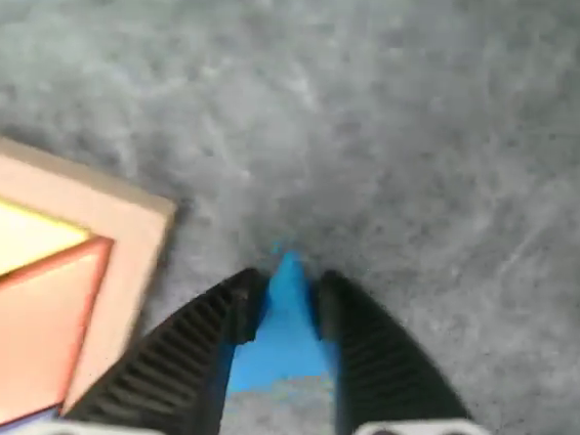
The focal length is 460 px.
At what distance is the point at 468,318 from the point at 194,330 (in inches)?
2.77

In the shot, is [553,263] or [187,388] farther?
[553,263]

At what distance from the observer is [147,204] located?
4.06 inches

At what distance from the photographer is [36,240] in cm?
10.2

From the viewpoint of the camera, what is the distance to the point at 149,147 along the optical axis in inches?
4.12

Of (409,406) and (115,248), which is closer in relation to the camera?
(409,406)

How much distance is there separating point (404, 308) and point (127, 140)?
3.13 inches

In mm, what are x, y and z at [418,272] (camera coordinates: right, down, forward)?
(32, 14, 117)

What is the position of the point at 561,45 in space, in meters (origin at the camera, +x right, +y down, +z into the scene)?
(0.056, -0.035, 0.096)

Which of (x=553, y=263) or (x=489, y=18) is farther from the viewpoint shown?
(x=553, y=263)

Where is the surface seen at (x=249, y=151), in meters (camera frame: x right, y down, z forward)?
(-0.009, -0.015, 0.105)

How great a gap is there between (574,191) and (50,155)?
0.391ft

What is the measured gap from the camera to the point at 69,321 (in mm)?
111

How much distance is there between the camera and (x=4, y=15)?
94 millimetres

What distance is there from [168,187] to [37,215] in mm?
28

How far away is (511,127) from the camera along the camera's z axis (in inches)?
4.03

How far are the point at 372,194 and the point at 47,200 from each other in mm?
72

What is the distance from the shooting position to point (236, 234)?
4.46 inches

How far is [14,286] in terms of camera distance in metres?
0.106

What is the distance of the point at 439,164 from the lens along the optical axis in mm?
106

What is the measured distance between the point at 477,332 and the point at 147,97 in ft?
0.329
